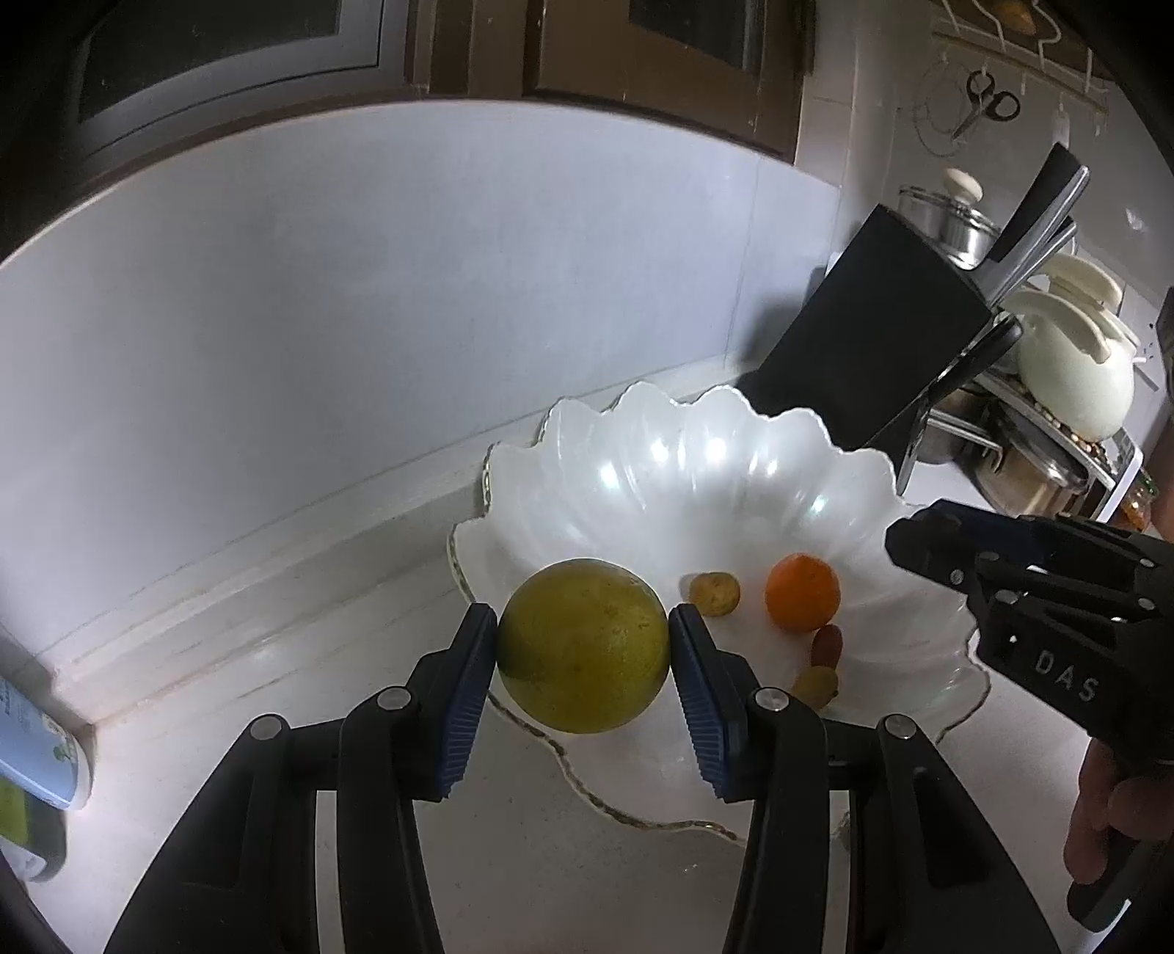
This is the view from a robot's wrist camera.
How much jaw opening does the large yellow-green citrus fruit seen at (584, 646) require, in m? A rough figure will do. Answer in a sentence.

It measures about 0.04 m.

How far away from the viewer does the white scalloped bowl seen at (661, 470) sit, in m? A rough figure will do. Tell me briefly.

Depth: 0.30 m.

